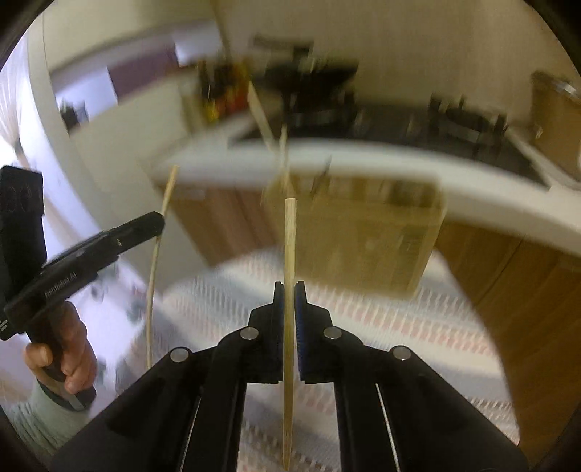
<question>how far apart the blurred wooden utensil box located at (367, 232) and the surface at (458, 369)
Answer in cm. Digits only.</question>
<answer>20.9</answer>
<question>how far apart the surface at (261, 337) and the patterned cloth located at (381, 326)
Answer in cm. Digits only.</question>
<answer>22.3</answer>
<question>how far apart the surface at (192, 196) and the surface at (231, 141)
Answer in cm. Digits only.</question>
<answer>20.1</answer>
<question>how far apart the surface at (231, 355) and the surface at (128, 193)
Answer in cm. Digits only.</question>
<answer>75.8</answer>
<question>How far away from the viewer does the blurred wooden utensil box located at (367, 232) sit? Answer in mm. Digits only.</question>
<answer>200</answer>
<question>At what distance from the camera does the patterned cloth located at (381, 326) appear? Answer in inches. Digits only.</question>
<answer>9.8</answer>
